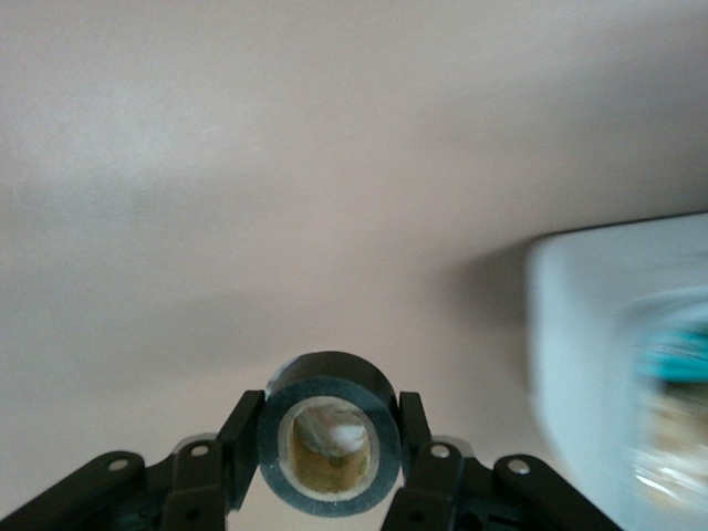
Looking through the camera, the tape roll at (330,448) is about 15.1 centimeters away.
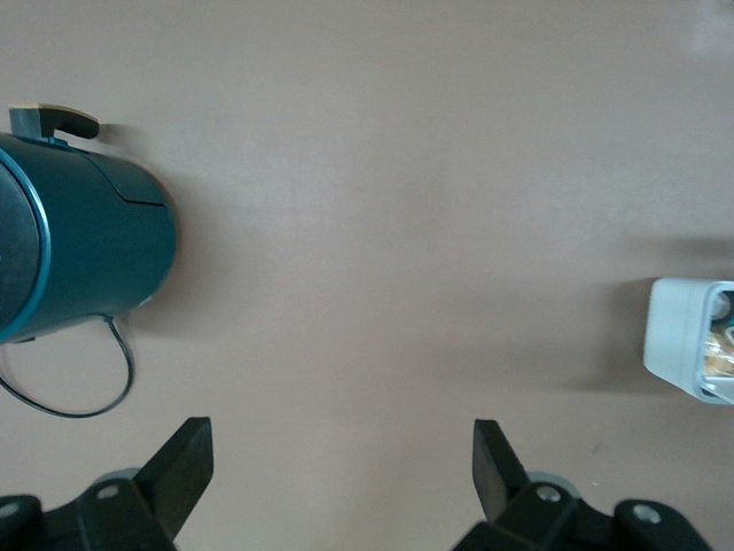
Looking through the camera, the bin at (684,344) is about 55.6 centimeters away.
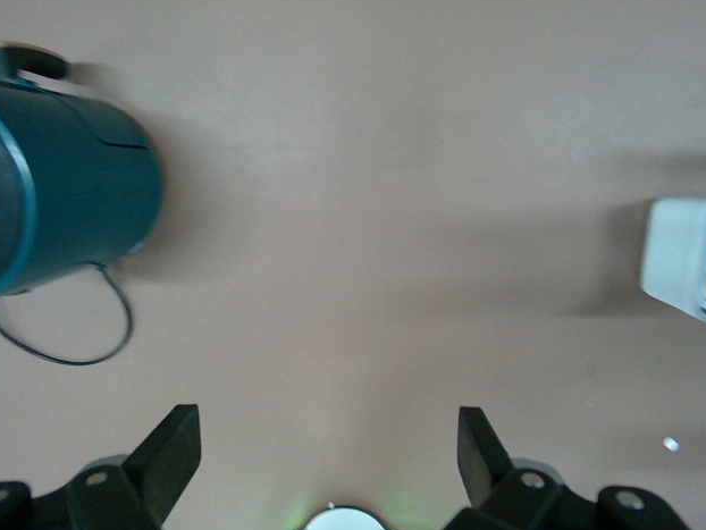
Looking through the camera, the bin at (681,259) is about 54.4 centimeters away.
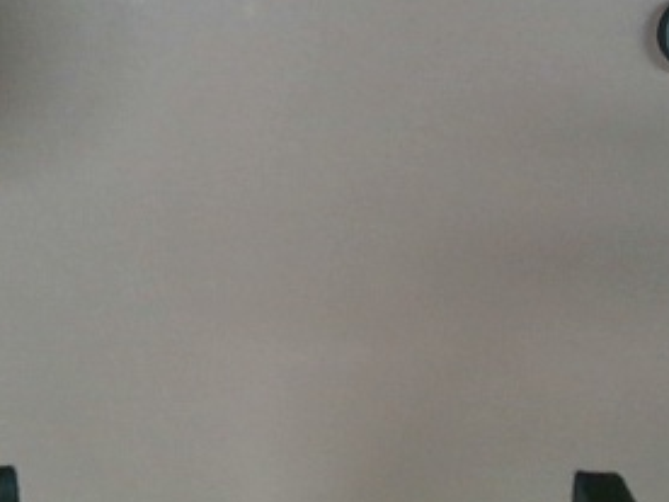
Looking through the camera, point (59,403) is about 73.0 centimeters away.
